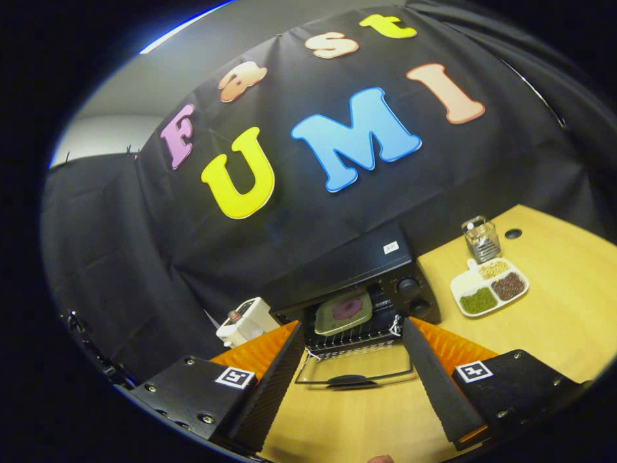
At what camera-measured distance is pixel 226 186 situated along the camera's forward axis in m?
0.781

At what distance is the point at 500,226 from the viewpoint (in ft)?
1.504

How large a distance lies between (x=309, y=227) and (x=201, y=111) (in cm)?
83.3

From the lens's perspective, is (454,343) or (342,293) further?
(342,293)

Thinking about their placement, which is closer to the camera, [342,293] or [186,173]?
[342,293]

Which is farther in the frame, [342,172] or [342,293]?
[342,172]

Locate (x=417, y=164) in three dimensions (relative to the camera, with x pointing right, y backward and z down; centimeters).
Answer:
(33.6, -56.4, -24.6)

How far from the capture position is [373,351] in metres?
0.344

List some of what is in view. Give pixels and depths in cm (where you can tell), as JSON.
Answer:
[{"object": "glass jar", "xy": [482, 240]}, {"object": "oven", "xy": [346, 268], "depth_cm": 43.5}]

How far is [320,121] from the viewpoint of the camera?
2.013ft

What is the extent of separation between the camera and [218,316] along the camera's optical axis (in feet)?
3.511

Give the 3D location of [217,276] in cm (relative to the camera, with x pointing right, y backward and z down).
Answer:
(-46.3, -95.4, 24.6)

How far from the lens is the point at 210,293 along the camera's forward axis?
1016 mm

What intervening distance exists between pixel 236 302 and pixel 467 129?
1290mm

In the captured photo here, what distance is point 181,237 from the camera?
0.966m

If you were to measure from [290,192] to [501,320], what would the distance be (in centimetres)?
72.2

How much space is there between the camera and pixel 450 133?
0.494 metres

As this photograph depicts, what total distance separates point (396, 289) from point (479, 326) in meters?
0.189
